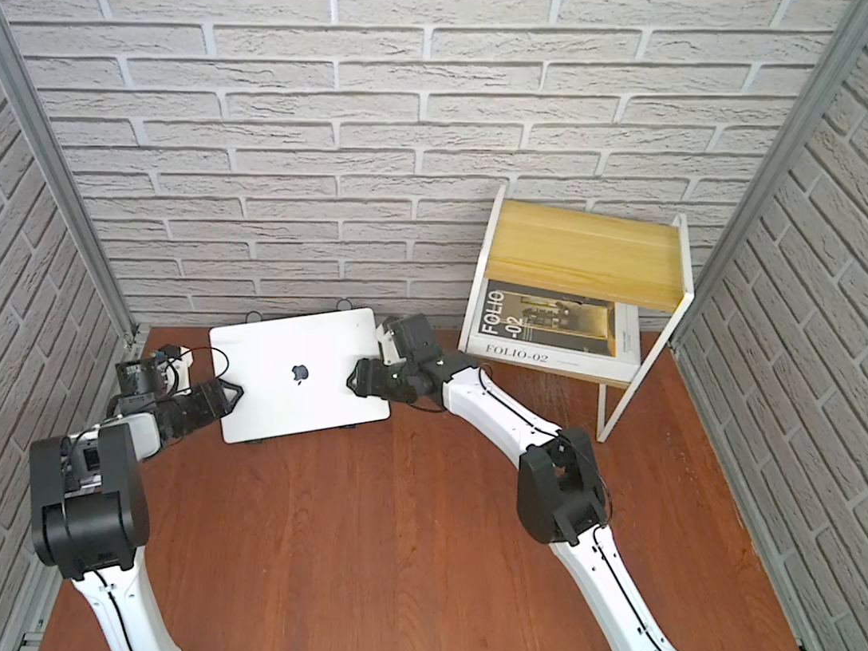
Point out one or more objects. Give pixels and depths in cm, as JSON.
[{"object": "Folio-02 book", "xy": [515, 323], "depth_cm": 96.6}]
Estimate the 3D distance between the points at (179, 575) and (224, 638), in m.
0.125
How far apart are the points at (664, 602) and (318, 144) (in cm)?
90.2
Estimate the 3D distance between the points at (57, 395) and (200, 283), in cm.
34.6
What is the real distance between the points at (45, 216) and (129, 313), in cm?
29.4
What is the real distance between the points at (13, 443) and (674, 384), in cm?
117.8
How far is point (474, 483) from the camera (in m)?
1.004
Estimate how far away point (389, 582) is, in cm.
89.4
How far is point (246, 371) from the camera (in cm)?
105.8
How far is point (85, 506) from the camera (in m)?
0.555
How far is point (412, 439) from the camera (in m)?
1.062
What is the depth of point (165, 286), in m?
1.186
